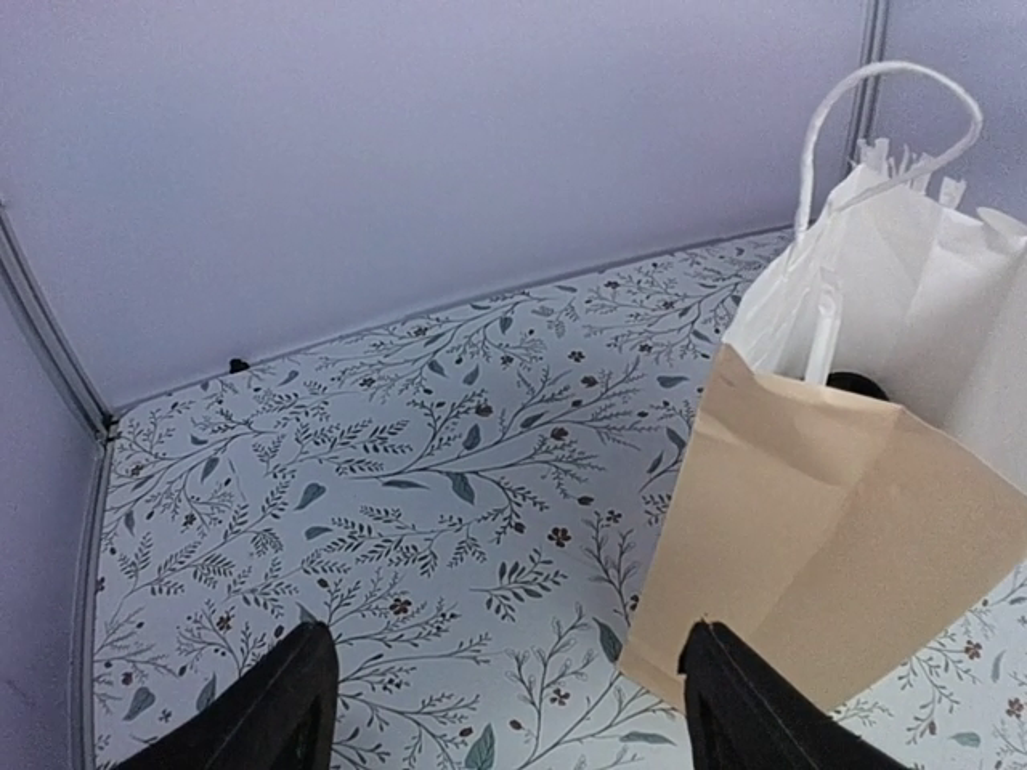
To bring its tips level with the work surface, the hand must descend 10.0in.
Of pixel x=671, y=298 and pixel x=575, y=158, pixel x=575, y=158 is higher.
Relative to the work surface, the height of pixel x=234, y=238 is 5.6in.
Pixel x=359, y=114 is 9.3in above the work surface.
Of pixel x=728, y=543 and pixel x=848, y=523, pixel x=848, y=523 is higher.
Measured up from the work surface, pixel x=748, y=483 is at 8.7in.
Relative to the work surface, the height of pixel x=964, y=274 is 9.3in.
